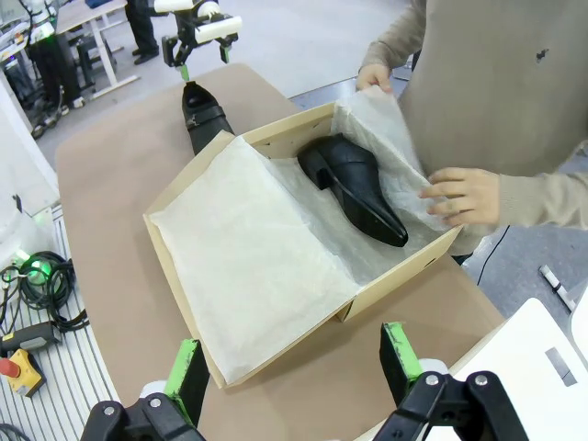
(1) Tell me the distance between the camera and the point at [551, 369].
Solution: about 31.1 cm
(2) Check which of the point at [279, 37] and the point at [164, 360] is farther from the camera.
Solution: the point at [279, 37]
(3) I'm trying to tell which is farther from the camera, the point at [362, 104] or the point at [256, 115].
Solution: the point at [256, 115]
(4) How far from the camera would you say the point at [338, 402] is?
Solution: about 41.4 cm
